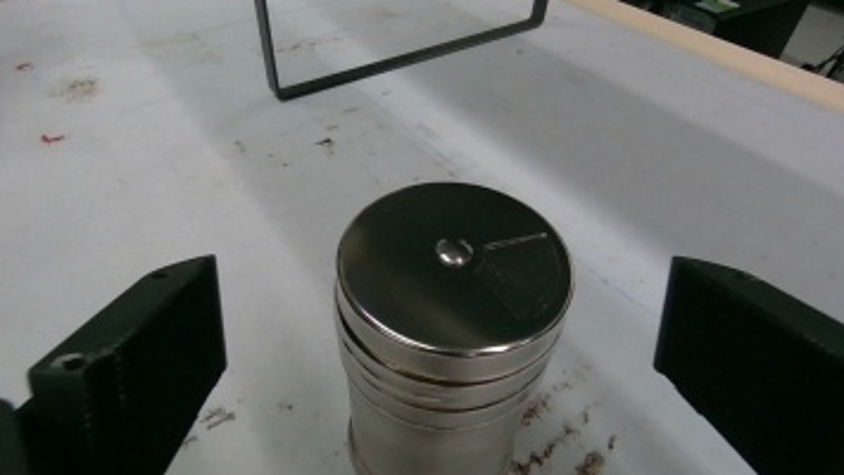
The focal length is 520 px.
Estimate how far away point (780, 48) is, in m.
1.465
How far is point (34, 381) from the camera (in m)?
0.060
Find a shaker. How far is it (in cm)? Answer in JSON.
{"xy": [455, 347], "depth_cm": 7.5}
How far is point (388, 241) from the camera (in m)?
0.089
